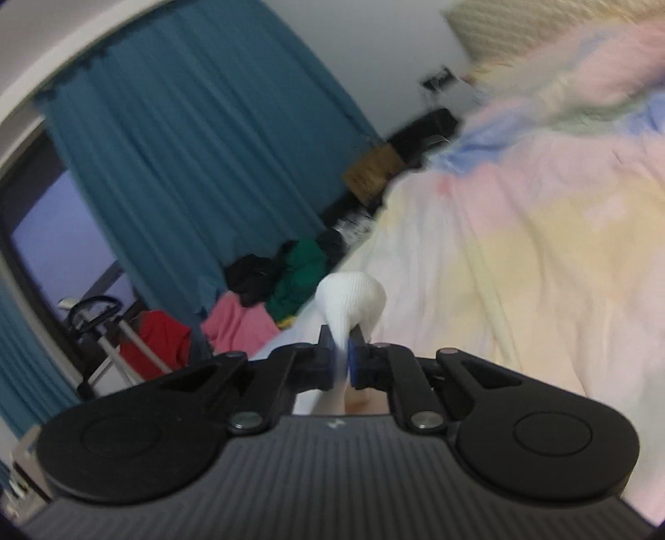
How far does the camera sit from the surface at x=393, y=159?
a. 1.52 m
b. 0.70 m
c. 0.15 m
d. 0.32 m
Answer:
a
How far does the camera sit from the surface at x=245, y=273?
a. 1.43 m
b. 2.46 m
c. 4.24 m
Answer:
a
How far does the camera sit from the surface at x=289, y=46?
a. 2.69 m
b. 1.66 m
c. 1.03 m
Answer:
b
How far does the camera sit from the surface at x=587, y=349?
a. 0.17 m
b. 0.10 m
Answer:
a
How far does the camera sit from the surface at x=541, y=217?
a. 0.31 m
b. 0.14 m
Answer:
a
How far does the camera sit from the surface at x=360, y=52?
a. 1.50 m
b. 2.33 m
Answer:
a
